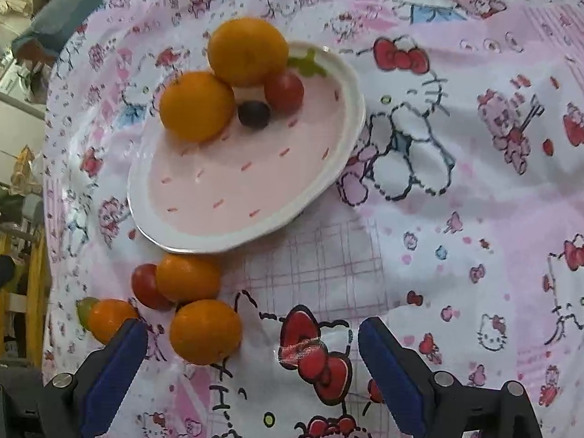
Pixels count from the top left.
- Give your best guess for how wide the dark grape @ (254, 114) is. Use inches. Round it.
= 1
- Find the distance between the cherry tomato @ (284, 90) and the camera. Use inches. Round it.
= 7
